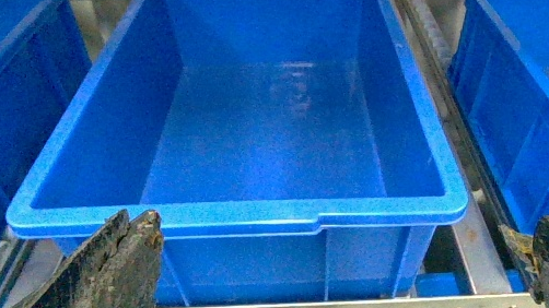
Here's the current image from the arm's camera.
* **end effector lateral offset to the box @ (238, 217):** 6.0 cm to the left
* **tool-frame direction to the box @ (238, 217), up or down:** down
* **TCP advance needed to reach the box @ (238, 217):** 16.3 cm
